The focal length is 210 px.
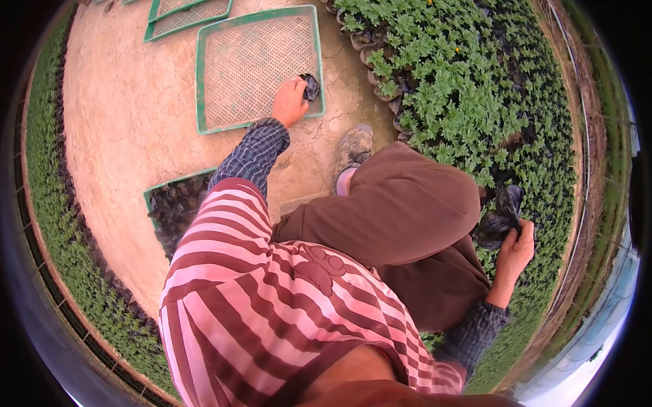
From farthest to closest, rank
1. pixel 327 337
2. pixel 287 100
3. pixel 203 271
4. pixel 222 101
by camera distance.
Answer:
pixel 222 101 > pixel 287 100 > pixel 327 337 > pixel 203 271

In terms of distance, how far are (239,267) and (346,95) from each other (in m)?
0.621

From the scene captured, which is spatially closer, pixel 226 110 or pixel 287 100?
pixel 287 100

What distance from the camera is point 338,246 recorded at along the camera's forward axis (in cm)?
31.4

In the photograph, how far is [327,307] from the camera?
195 millimetres

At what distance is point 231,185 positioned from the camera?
27.7 cm

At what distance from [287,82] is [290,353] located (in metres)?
0.568

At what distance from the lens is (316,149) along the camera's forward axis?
665 mm

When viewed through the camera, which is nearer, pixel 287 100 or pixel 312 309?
pixel 312 309

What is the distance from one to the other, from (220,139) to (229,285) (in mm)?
631

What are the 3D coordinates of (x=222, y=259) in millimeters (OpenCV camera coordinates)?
(-88, 47, 158)

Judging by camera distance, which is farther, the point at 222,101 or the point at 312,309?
the point at 222,101

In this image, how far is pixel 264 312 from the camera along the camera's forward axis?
15.1 centimetres

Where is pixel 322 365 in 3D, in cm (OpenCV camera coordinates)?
(-0.2, 12.9, 13.1)

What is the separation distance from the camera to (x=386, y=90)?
531 mm

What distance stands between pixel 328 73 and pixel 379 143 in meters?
0.288

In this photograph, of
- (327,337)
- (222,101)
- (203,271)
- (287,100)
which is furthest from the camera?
(222,101)

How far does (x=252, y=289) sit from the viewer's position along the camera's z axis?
0.154 metres

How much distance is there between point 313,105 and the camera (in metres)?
0.602

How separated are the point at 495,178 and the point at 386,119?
560mm

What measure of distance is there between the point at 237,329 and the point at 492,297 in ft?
1.375

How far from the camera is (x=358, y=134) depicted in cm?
61.5

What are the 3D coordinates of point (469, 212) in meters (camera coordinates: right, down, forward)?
(0.189, 0.012, 0.230)
